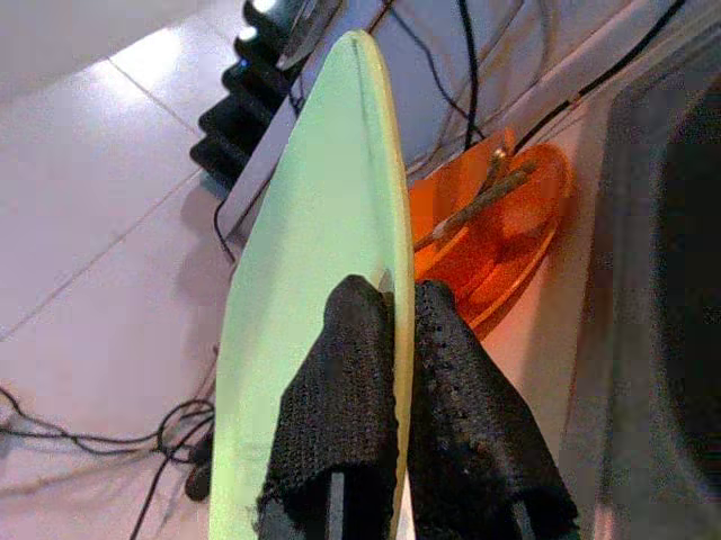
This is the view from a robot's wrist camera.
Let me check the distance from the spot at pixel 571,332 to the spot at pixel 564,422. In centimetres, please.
5.2cm
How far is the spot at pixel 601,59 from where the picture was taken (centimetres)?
39.0cm
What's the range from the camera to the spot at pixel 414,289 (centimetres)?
8.1cm
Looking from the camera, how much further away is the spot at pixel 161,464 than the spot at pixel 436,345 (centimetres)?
60.1cm
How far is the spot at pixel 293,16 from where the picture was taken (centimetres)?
56.7cm
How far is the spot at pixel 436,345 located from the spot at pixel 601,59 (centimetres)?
42.1cm
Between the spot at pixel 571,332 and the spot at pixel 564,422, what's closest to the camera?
The spot at pixel 564,422
